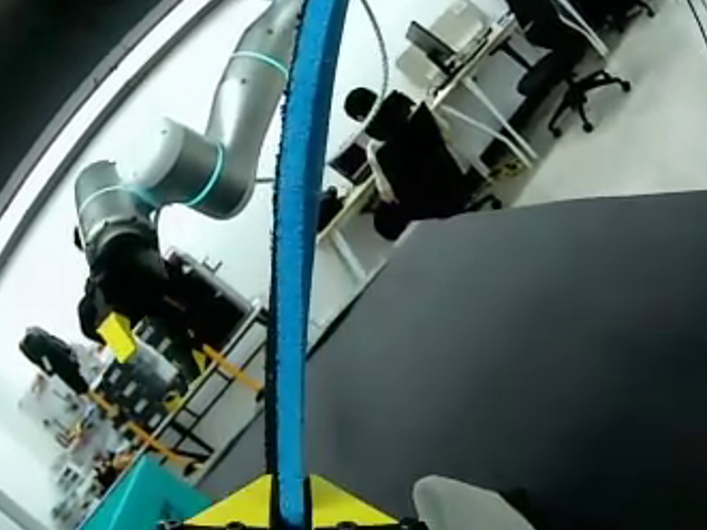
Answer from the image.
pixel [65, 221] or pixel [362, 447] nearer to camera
pixel [362, 447]

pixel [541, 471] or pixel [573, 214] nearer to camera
pixel [541, 471]

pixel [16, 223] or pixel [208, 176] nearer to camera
pixel [208, 176]

